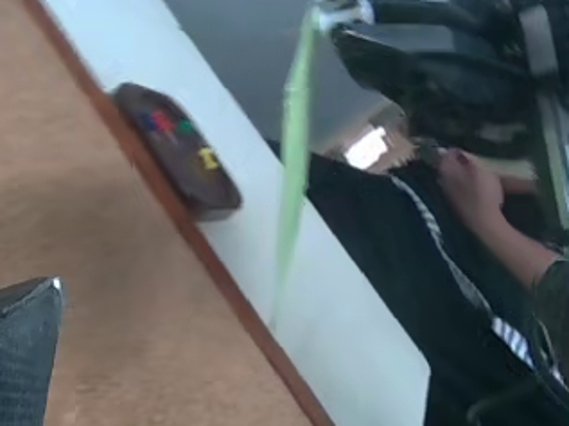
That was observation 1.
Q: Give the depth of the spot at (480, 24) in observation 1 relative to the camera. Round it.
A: 22cm
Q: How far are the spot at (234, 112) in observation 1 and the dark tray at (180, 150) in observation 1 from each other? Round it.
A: 28cm
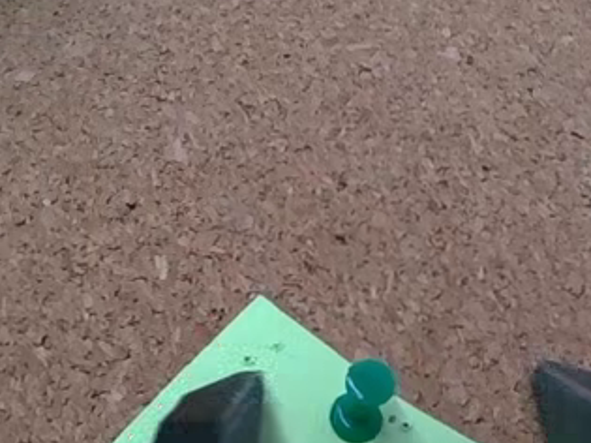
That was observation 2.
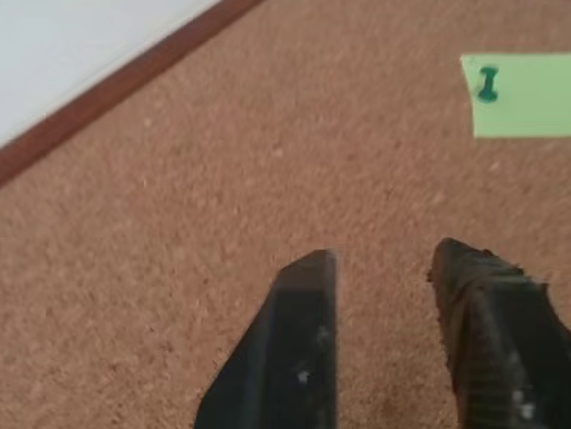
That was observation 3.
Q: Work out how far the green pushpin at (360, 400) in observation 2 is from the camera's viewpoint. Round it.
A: 10cm
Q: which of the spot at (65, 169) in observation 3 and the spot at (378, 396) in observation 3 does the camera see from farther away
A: the spot at (65, 169) in observation 3
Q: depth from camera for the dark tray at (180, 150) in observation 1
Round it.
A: 40cm
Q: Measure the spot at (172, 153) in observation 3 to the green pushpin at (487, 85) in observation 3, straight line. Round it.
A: 13cm
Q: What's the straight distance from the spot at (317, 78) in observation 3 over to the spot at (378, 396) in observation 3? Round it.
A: 15cm
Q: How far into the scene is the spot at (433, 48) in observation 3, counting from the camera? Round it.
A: 26cm
